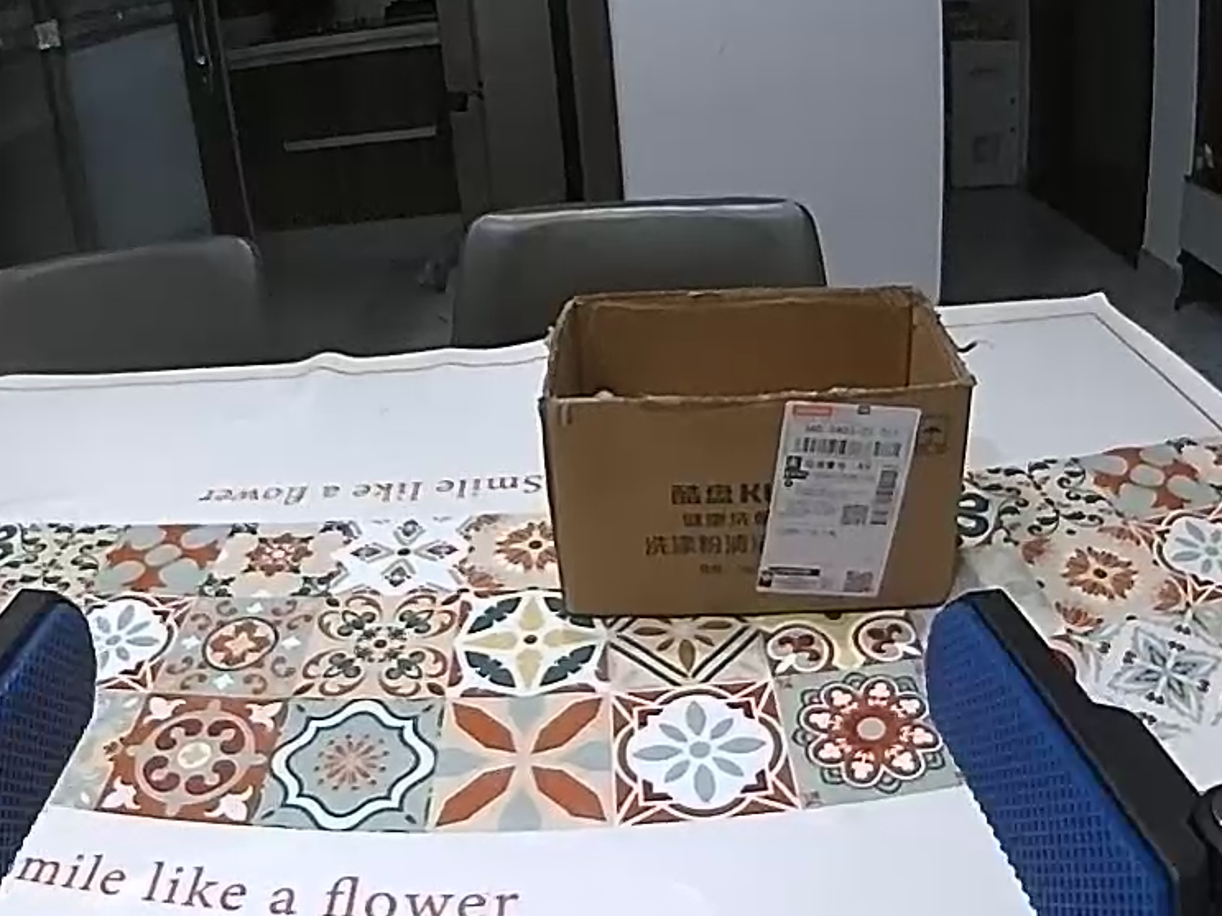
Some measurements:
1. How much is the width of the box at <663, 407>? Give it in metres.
0.226 m
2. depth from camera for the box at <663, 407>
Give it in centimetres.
Looks like 51.4 cm.
